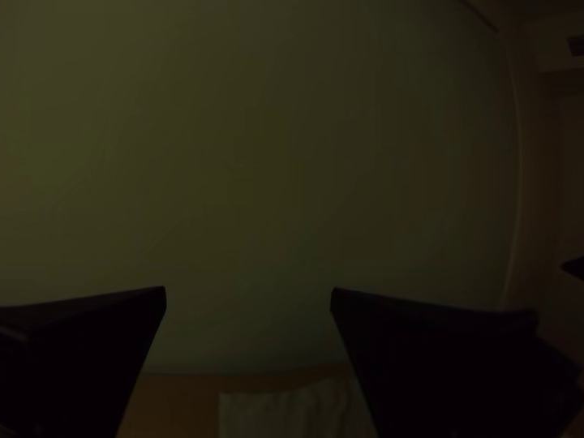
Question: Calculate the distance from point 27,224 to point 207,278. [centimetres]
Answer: That's roughly 36.5 cm.

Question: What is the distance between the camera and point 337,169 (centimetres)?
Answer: 52.6 cm, roughly.

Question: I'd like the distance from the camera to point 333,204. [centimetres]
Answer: The depth is 54.0 cm.

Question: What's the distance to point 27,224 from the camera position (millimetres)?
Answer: Depth: 335 mm.

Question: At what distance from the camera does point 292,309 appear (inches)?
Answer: That's 22.0 in.

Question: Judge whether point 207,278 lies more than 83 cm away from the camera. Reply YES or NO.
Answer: NO

